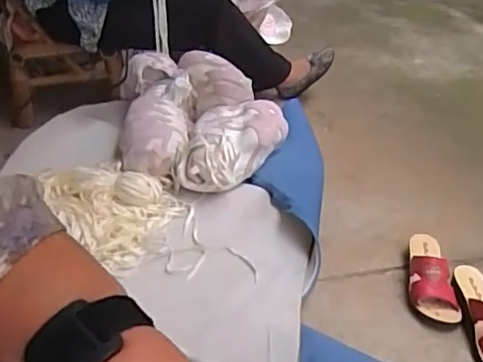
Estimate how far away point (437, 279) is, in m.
1.061
